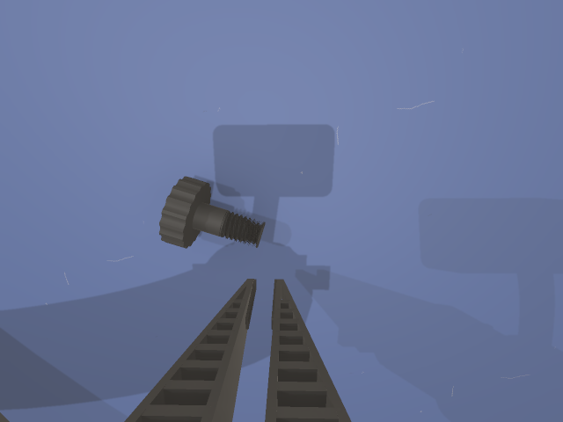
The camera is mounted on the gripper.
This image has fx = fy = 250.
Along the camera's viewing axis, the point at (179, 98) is 5.6 inches out.
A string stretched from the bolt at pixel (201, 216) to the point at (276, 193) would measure 1.9 inches.
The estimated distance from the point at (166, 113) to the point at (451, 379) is 10.5 inches.
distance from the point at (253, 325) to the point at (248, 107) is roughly 5.8 inches
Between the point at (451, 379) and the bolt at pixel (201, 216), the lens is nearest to the bolt at pixel (201, 216).
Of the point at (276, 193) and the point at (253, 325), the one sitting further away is the point at (253, 325).
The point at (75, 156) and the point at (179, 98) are 3.0 inches apart.
